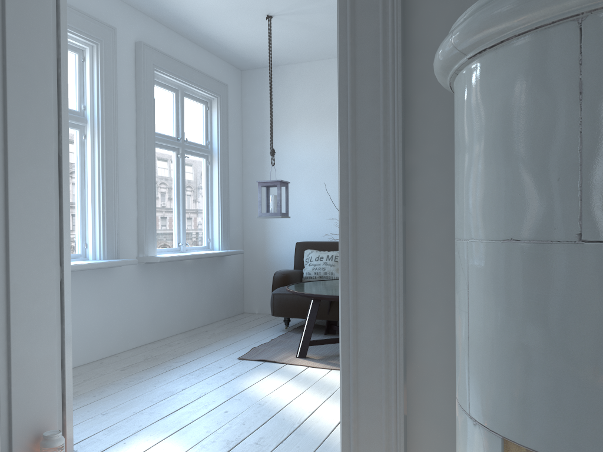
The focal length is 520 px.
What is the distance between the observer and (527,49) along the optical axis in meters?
0.79

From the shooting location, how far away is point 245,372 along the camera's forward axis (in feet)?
11.6

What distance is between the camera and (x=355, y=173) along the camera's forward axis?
1.41 metres

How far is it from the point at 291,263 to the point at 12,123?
13.4 ft

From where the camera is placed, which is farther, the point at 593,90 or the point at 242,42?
the point at 242,42

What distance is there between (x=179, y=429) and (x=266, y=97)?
167 inches

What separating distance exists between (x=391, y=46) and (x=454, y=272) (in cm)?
61

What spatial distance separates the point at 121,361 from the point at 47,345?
1.85 m

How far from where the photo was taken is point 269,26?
4.53 m

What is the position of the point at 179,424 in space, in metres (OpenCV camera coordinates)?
(-0.61, 0.94, 2.60)

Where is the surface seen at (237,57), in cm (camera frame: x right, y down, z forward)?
(-69, -191, 558)

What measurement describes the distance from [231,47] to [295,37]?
0.70 m

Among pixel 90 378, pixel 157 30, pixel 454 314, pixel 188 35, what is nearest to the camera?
pixel 454 314

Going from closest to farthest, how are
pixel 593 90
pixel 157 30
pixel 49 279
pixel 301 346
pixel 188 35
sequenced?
pixel 593 90, pixel 49 279, pixel 301 346, pixel 157 30, pixel 188 35

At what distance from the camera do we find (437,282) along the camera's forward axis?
54.4 inches

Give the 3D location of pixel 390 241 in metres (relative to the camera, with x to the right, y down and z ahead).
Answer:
(0.23, 0.02, 1.37)

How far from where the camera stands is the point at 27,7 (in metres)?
2.02

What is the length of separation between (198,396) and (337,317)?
1.85m

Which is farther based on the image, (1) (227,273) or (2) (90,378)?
(1) (227,273)

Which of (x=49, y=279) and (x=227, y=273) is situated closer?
(x=49, y=279)

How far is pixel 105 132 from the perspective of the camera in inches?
154

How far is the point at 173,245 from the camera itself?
16.2ft

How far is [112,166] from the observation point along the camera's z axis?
399 centimetres
